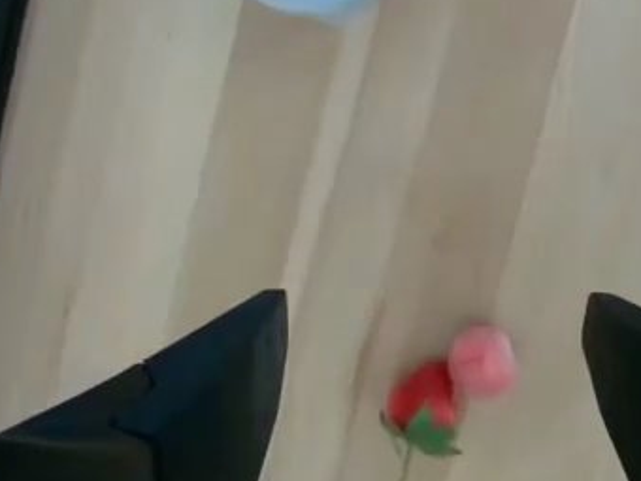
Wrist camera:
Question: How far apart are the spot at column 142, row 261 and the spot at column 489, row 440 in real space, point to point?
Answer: 17.6 cm

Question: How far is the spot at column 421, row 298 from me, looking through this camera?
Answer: 26.9 cm

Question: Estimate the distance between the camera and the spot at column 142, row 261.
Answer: 28.9 cm

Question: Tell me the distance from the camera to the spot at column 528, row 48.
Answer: 25.2 cm

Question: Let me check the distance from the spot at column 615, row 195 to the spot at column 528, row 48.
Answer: 7.4 cm

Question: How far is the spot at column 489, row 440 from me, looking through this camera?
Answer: 26.8 cm

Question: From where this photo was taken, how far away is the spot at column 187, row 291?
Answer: 28.6 cm

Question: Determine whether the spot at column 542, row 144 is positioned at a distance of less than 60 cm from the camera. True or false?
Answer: True

